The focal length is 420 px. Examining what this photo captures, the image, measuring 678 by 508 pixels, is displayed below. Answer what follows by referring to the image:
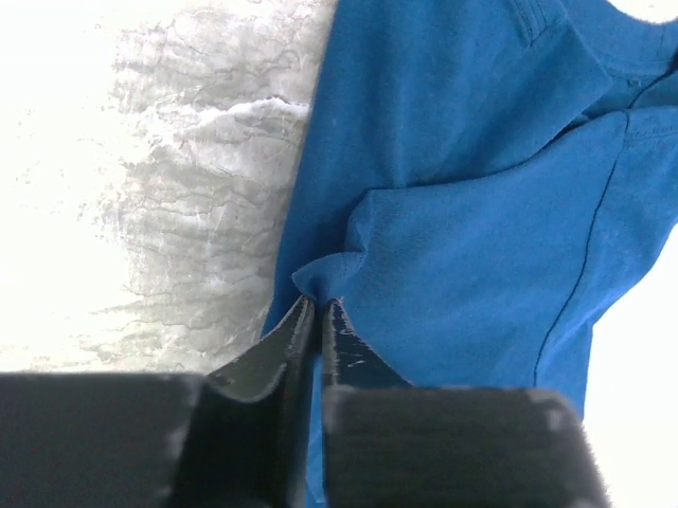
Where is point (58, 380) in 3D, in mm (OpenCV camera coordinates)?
(-23, 10, 34)

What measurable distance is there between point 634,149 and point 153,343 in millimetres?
246

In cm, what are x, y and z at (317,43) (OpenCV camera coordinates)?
(-0.8, -7.9, 15.3)

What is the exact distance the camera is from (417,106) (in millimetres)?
162

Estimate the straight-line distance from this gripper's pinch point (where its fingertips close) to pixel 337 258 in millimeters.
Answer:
20

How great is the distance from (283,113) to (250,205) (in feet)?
0.125

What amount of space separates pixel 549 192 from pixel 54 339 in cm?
22.6

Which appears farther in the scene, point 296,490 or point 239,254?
point 239,254

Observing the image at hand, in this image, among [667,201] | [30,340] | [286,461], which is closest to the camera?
[286,461]

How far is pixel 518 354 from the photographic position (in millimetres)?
234

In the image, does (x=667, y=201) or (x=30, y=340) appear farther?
(x=667, y=201)

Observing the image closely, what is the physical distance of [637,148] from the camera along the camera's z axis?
0.206 meters

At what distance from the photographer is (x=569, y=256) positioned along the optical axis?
0.224 metres

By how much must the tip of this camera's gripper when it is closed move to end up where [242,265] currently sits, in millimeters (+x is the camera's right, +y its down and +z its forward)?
(-34, -14, 25)

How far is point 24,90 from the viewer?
0.418ft

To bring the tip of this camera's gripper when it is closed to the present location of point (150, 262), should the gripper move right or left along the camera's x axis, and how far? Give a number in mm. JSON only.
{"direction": "left", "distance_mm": 67}

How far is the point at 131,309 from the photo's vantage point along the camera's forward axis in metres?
0.164

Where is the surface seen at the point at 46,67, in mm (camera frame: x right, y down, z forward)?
(-90, -59, 127)

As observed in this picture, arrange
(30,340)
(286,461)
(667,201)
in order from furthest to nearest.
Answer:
1. (667,201)
2. (30,340)
3. (286,461)

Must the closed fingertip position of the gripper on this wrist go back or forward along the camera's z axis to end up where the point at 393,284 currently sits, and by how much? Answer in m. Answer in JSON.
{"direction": "forward", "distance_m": 0.037}

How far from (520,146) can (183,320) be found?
6.28 inches

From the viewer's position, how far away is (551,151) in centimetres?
18.1

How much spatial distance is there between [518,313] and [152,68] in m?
0.206

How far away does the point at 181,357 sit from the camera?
180mm

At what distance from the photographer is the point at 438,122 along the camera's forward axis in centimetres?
16.7

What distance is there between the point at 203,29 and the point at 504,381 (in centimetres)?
22.5
